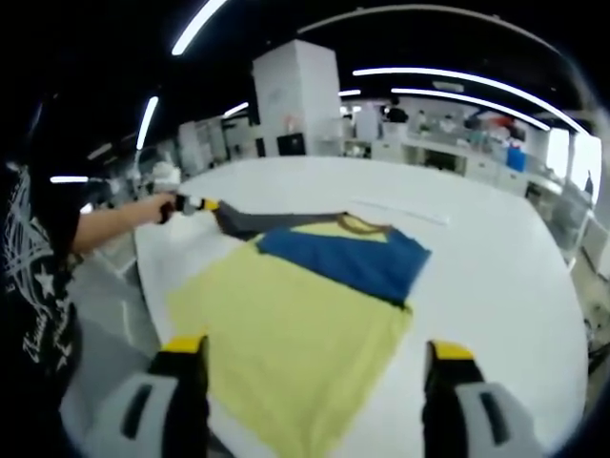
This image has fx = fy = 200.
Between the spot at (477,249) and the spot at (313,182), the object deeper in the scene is the spot at (313,182).
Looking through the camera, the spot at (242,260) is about 0.381 meters away.
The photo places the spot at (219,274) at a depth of 0.356 meters.
